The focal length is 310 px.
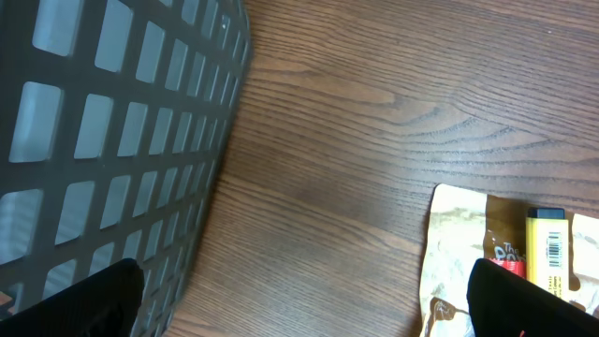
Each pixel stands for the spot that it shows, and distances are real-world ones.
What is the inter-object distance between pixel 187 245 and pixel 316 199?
0.413ft

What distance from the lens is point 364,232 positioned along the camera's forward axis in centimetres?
28.7

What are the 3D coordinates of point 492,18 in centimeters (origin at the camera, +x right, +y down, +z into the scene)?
(16.4, -12.9, 25.7)

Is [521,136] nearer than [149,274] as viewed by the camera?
No

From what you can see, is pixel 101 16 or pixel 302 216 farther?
pixel 302 216

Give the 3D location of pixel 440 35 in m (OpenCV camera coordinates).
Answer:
(0.122, -0.118, 0.265)

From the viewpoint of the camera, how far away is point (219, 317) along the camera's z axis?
1.052 ft

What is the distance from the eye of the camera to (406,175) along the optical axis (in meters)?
0.277

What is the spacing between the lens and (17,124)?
85 mm

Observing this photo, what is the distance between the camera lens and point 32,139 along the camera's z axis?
0.297ft

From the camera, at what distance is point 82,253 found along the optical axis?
0.127m

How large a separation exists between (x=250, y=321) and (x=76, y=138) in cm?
27.0

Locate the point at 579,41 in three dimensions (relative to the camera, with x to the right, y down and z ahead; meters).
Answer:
(0.228, -0.105, 0.247)

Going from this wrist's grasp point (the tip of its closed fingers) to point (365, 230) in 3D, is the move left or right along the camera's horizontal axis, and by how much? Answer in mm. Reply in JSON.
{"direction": "right", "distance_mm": 62}

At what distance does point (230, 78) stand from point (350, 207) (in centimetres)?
15.7

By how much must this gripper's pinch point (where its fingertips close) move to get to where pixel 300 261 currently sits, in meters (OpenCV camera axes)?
(0.001, 0.057, 0.205)

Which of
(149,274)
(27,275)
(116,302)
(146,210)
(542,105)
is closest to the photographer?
(116,302)

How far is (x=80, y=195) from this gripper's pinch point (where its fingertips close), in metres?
0.090

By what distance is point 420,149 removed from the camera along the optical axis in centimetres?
27.3

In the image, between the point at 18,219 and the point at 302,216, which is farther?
the point at 302,216

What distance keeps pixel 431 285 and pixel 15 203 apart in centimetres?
28.4

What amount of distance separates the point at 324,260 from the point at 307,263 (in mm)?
17

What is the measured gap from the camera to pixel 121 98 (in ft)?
0.403

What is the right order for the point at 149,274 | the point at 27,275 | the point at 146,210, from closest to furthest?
the point at 27,275, the point at 146,210, the point at 149,274

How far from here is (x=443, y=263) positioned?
26.1 centimetres

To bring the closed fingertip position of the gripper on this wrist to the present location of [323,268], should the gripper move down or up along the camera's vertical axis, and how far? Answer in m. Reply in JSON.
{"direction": "down", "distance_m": 0.062}

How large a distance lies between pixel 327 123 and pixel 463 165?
0.127 metres
